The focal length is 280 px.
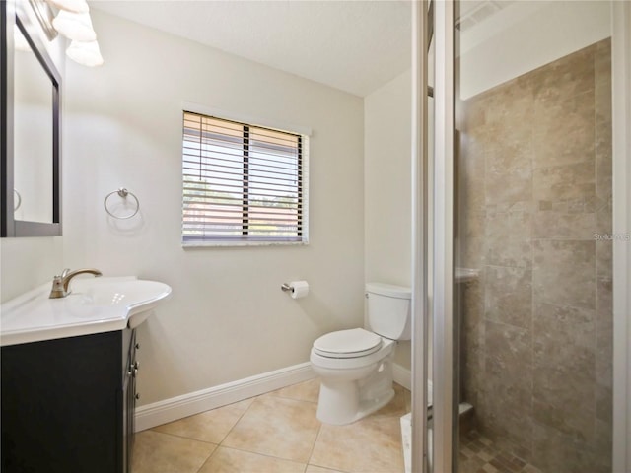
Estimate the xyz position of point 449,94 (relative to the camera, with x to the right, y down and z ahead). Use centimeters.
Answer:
(34, -37, 71)

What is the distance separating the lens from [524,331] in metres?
0.66

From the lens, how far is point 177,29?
1.63 meters

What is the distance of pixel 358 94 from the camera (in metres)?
2.34

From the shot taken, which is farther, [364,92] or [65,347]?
[364,92]

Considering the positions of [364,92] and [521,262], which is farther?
[364,92]

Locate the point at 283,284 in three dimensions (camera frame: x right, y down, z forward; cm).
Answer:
(-23, 35, 203)

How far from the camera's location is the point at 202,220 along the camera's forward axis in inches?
70.2

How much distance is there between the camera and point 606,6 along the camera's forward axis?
1.74 ft

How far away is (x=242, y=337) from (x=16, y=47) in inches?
67.2

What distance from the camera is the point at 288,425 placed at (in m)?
1.62

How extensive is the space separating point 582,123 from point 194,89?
1880 millimetres

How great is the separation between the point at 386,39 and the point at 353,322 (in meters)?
2.04

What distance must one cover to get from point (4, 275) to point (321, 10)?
1815 mm

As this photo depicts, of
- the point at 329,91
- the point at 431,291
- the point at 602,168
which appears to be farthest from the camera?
the point at 329,91

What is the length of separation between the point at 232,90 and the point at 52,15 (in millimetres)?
877

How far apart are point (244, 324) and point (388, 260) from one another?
45.8 inches

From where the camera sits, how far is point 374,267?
2297 millimetres

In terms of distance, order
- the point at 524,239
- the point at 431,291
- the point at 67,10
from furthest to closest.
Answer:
the point at 67,10
the point at 431,291
the point at 524,239

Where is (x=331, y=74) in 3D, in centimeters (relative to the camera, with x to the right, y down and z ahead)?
(12, -121, 208)

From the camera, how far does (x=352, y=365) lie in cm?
158

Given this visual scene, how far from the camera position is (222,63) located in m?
1.82

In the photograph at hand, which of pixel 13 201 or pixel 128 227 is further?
pixel 128 227
